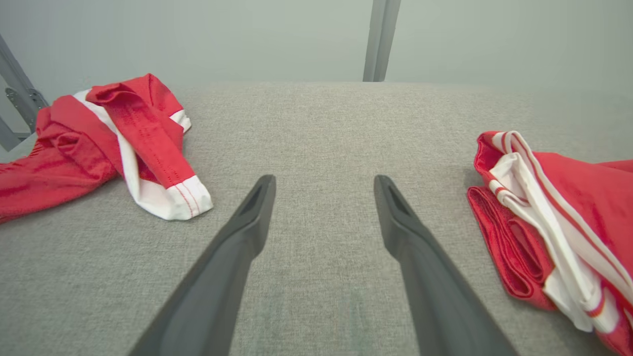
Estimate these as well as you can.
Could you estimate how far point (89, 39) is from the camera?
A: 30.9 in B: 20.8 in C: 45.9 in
B
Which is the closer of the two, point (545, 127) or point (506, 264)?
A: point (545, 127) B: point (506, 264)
B
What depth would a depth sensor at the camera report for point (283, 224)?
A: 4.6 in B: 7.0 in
B
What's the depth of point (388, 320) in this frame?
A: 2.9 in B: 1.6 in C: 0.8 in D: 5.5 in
D
